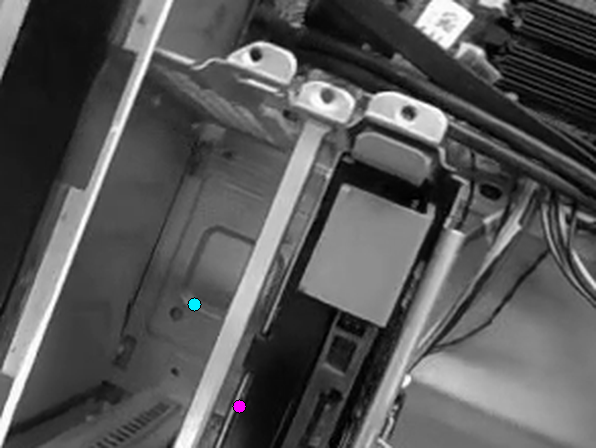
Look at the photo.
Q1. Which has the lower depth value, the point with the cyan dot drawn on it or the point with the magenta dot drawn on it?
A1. The point with the magenta dot drawn on it

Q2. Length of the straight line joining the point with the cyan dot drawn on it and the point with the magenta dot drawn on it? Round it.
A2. Around 16 cm

